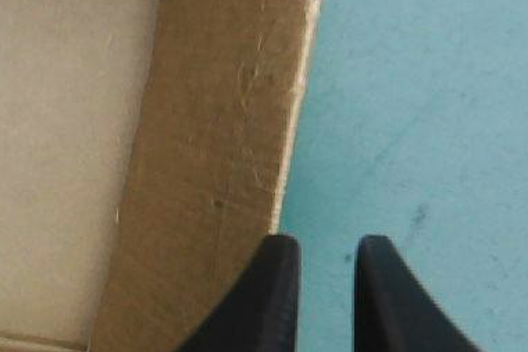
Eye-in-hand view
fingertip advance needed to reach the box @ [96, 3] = 0.19 meters
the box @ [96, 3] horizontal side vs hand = left
